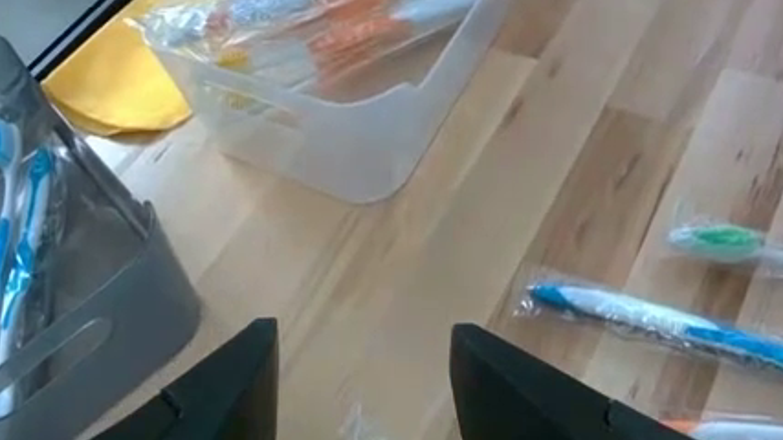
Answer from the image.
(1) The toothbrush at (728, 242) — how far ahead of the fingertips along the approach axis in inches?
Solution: 5.6 inches.
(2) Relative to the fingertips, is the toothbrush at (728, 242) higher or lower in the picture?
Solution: Higher.
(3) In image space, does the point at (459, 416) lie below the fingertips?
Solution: Yes.
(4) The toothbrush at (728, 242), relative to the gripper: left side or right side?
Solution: Right.
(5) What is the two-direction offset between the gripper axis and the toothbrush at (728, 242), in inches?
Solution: Right by 6.6 inches; down by 1.0 inches.
